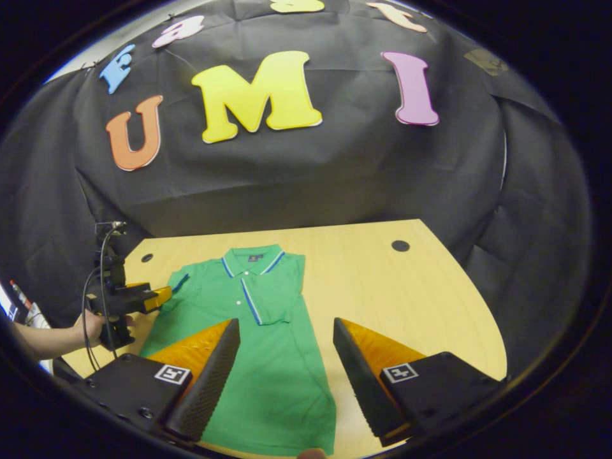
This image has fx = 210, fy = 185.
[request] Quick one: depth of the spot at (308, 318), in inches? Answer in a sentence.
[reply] Seen from the camera, the spot at (308, 318) lies at a depth of 14.4 inches.
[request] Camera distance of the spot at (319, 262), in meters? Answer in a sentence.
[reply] From where the picture was taken, the spot at (319, 262) is about 0.518 meters away.
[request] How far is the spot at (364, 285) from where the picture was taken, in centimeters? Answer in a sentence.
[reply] The camera sees the spot at (364, 285) at a depth of 43.1 centimeters.
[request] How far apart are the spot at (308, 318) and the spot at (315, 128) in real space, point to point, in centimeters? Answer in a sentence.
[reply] The estimated distance from the spot at (315, 128) to the spot at (308, 318) is 52.3 centimeters.
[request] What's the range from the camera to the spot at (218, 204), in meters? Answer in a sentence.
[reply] Seen from the camera, the spot at (218, 204) lies at a depth of 0.618 meters.
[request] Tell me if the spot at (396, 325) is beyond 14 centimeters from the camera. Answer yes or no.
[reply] yes
